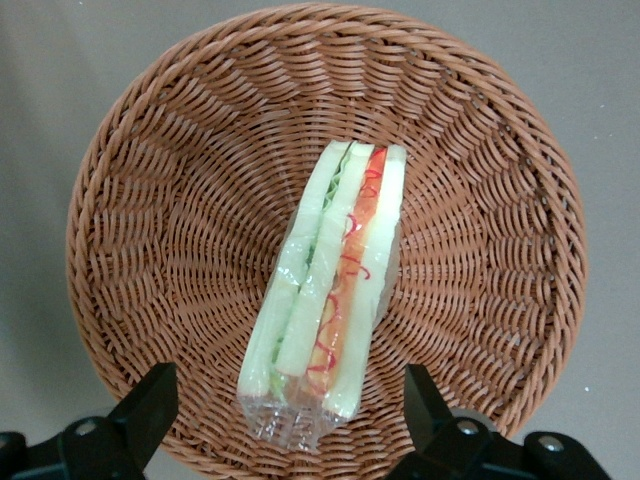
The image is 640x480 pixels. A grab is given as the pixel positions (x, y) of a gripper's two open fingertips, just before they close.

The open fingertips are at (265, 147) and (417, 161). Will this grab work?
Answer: No

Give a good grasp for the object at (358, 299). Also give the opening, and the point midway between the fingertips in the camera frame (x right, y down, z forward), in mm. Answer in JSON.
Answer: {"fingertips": [[222, 292], [412, 350]], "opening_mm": 87, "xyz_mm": [-2, 34, 170]}

